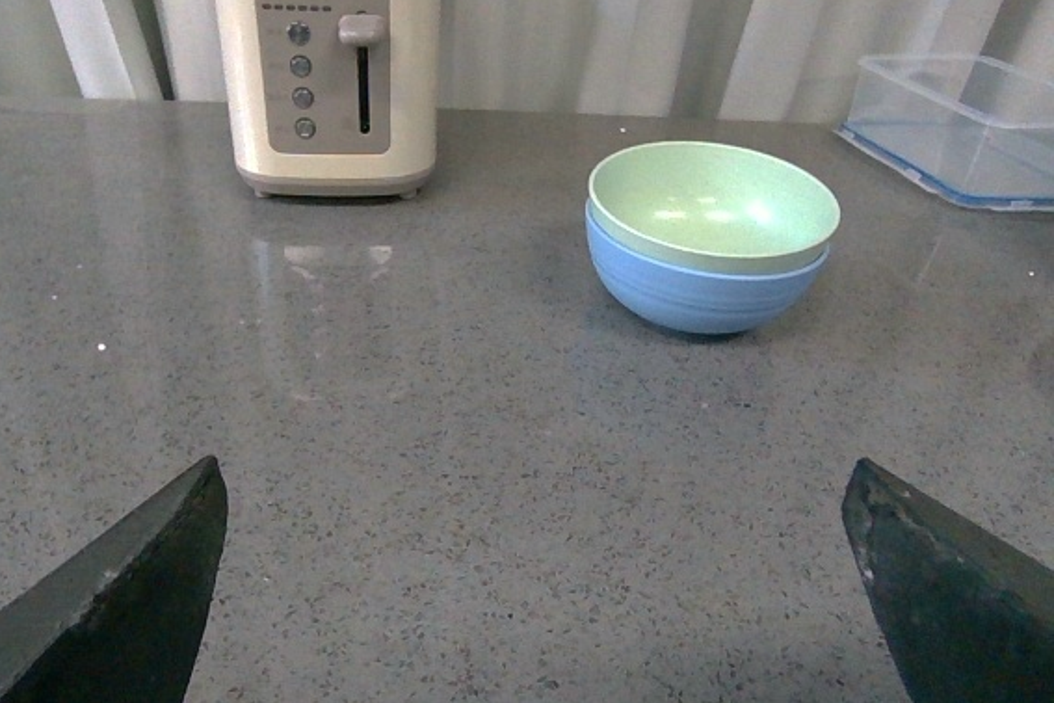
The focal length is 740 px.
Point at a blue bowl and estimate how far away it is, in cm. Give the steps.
Pixel: (688, 300)
Endpoints: (594, 261), (799, 297)
Size in the image = sqrt((799 - 594)^2 + (297 - 261)^2) = 208 px
Physical size ≈ 11.0 cm
Distance = focal length * physical size / size in the image = 740 * 11.0 / 208 = 39.1 cm
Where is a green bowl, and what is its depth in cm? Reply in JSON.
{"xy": [692, 205], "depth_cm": 48.1}
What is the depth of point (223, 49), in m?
0.497
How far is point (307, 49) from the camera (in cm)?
48.2
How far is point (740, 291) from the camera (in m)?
0.374
